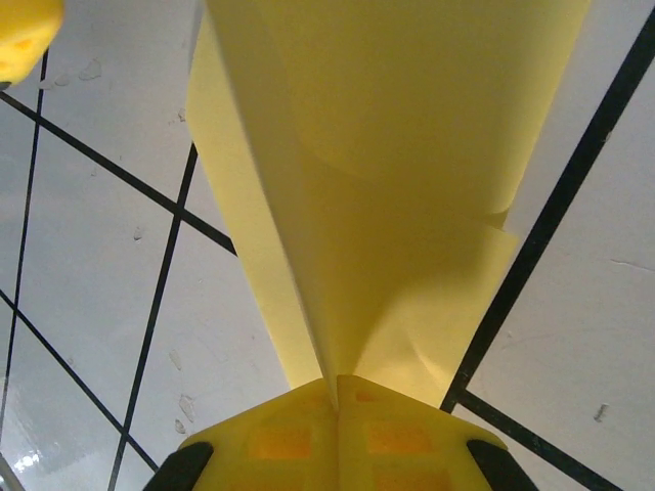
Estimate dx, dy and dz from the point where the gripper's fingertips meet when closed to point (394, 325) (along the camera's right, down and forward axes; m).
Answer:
(0.014, -0.016, 0.004)

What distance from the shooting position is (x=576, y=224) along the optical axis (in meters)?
0.077

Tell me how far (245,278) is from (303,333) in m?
0.025

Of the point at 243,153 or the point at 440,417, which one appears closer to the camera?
the point at 440,417

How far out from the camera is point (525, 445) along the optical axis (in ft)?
0.280

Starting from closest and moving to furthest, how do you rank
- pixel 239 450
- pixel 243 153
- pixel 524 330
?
1. pixel 239 450
2. pixel 524 330
3. pixel 243 153

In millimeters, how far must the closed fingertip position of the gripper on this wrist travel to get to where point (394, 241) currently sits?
39

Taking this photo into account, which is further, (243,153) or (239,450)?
(243,153)

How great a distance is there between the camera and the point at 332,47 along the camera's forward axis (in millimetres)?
98

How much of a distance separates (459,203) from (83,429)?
0.638 ft

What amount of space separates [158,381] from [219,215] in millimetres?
71

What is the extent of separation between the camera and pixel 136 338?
15.5 centimetres

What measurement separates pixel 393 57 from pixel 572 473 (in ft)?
0.313

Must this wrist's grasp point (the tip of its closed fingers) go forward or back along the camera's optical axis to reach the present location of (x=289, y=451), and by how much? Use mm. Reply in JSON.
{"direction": "back", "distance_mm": 30}

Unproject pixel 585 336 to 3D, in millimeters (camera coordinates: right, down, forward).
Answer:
(50, 17, 78)

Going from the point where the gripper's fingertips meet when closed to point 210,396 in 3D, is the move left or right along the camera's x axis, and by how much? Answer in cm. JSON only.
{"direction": "left", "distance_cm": 4.2}

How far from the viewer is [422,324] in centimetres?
9.4

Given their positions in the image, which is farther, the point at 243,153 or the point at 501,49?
the point at 243,153

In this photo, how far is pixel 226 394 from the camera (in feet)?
0.432

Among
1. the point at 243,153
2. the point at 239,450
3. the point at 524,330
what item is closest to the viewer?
the point at 239,450

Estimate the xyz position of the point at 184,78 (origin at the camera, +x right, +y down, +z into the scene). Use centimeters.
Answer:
(-4.5, -5.4, 12.7)

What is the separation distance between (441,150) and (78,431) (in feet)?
0.664

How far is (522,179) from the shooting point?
80 millimetres

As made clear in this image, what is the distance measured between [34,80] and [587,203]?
21.4 centimetres

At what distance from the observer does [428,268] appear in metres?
0.092

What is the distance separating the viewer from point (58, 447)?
199mm

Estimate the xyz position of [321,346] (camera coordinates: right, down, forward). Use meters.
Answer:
(-0.001, 0.026, 0.108)
